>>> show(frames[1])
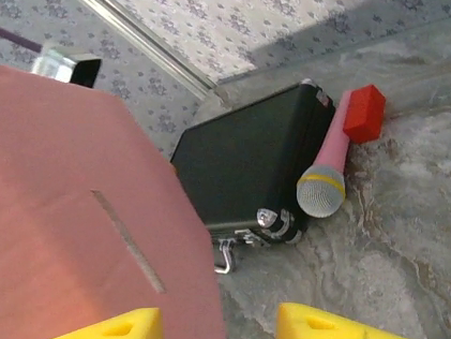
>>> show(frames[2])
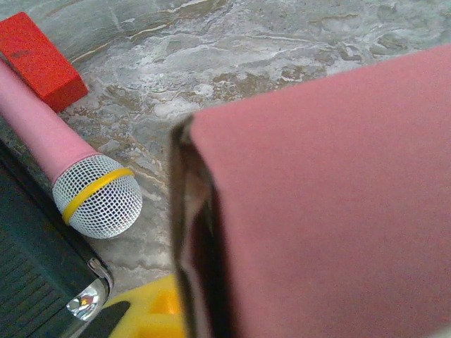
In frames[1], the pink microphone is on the right.
